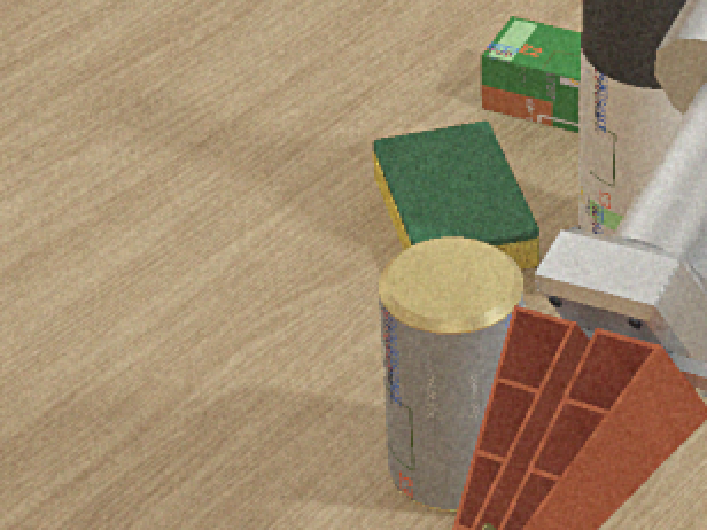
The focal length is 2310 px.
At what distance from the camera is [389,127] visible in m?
1.345

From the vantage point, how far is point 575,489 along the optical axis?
73.6 cm

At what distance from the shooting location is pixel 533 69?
131.8 centimetres

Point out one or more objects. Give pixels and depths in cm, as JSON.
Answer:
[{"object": "can", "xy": [441, 359], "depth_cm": 103.8}, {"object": "sponge", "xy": [455, 191], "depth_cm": 125.3}]

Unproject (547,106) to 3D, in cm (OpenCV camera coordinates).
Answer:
(11.1, -9.1, 133.0)

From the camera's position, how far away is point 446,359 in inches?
40.84

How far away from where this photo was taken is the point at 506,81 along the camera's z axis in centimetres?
133.3

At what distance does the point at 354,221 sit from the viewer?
1.280 meters

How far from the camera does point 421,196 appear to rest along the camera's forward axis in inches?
49.27

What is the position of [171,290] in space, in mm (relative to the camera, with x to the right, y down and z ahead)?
(-96, 14, 1242)

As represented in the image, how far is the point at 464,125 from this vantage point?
4.262 feet
